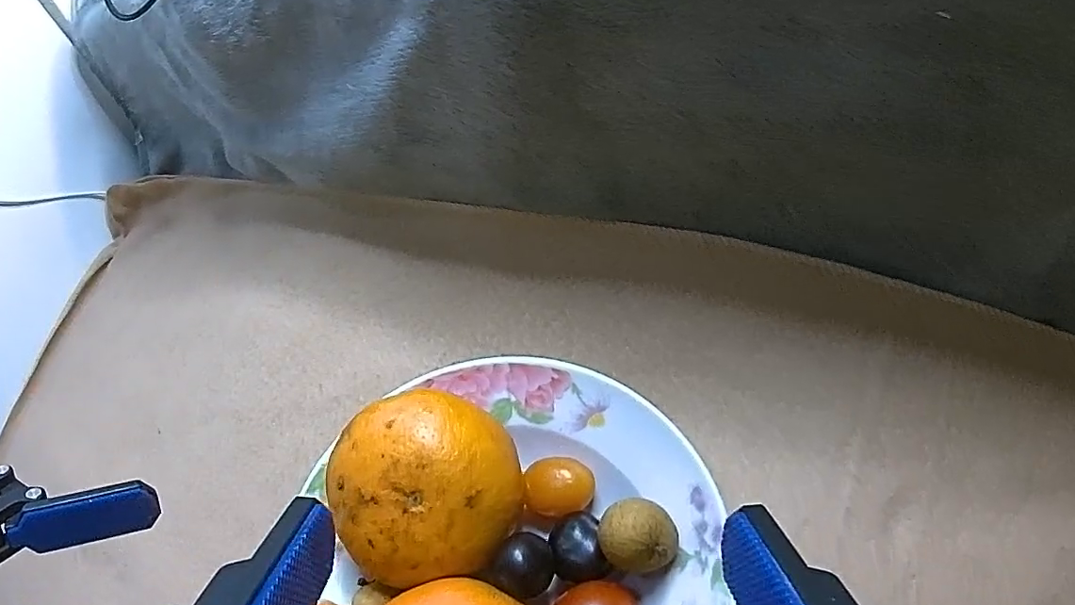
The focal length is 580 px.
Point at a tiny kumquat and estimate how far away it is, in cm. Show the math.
Pixel: (558, 485)
Edges: (524, 489), (596, 487)
Size in the image = sqrt((596 - 524)**2 + (489 - 487)**2) = 72 px
Actual size ~ 2.6 cm
Distance from the camera = focal length * actual size / size in the image = 580 * 2.6 / 72 = 20.9 cm
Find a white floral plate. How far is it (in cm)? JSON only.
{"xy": [670, 475], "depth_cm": 21.0}
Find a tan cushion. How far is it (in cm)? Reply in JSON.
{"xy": [897, 514], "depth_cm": 19.5}
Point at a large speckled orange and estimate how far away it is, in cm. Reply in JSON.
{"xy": [423, 488], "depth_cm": 18.9}
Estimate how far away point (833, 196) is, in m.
0.212
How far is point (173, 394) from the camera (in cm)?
33.8
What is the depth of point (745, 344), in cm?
24.7
